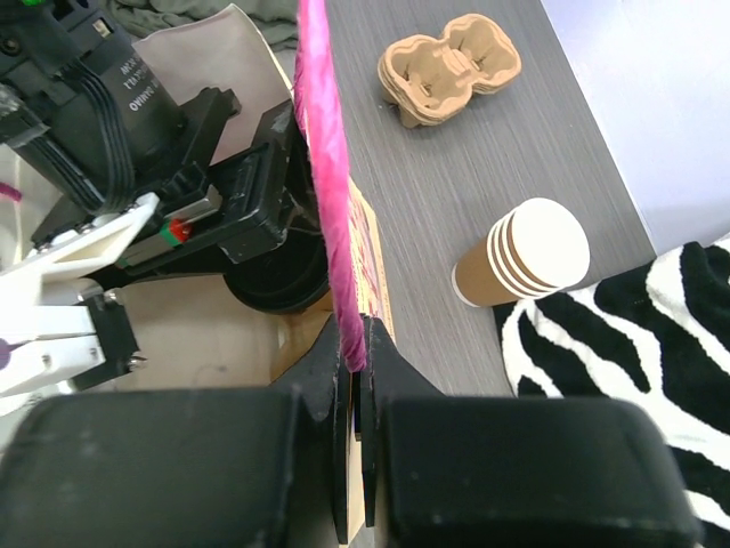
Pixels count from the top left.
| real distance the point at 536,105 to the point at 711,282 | 36.6 cm. |
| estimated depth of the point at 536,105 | 66.9 cm. |
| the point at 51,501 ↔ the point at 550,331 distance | 52.2 cm. |
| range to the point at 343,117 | 53.0 cm. |
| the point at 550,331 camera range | 49.8 cm. |
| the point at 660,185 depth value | 64.9 cm. |
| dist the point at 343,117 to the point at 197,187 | 41.1 cm. |
